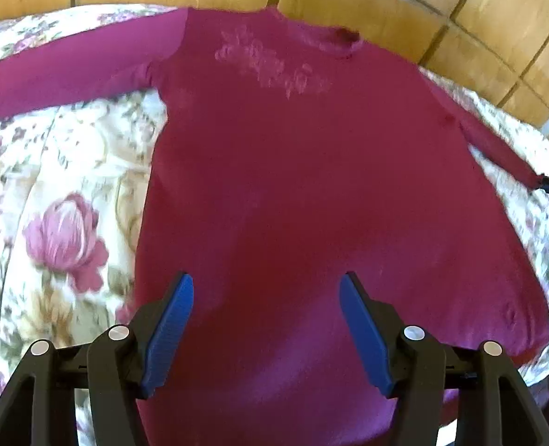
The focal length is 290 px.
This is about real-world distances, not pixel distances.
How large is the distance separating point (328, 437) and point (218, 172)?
0.593 feet

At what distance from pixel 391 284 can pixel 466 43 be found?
2.294 feet

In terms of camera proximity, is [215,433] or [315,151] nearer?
[215,433]

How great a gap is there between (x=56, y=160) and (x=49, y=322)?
124 millimetres

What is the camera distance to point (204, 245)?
163 mm

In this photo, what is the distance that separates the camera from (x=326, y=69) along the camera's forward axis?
30.8 cm

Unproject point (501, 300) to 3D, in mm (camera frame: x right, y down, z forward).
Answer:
(225, 80, 213)

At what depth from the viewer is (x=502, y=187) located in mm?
356

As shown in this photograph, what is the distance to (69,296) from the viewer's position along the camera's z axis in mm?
129

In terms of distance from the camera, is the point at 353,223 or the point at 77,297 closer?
the point at 77,297

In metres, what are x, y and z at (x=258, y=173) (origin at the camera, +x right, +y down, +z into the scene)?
(-0.011, -0.035, 0.201)

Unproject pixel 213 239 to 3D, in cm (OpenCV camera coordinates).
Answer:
(-3.5, 1.0, 16.6)

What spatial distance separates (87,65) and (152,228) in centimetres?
20.3

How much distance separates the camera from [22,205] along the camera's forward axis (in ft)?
0.465

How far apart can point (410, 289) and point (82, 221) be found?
22.7 centimetres

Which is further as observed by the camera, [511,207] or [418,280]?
[511,207]

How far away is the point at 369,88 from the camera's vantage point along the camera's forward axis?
0.313m

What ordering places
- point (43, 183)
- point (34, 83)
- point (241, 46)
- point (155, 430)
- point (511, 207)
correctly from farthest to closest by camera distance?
1. point (511, 207)
2. point (241, 46)
3. point (34, 83)
4. point (43, 183)
5. point (155, 430)

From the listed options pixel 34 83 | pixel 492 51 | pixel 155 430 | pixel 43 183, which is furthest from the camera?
pixel 492 51

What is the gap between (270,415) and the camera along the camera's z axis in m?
0.125

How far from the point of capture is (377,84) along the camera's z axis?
0.326 metres

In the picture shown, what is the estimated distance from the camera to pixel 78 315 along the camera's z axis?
0.126 meters

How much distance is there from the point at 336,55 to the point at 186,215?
0.999 ft
